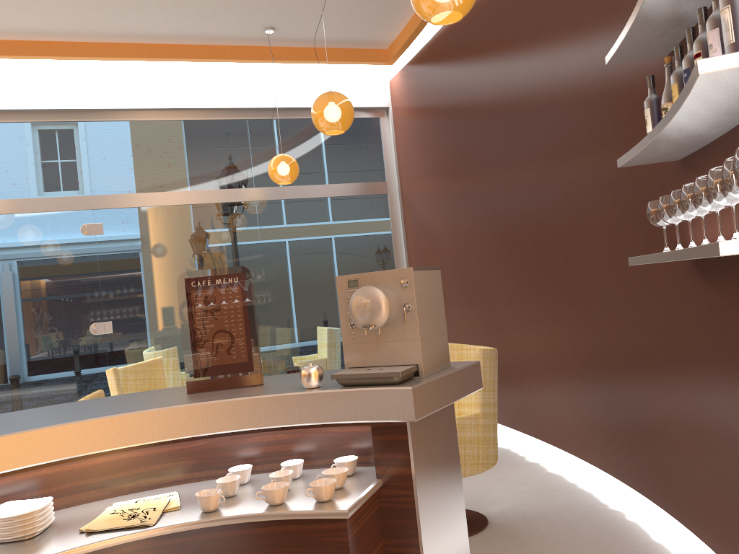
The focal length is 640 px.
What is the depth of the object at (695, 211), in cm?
215.8
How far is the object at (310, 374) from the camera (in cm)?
199.5
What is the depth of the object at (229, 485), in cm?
189.7
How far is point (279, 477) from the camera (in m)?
1.87
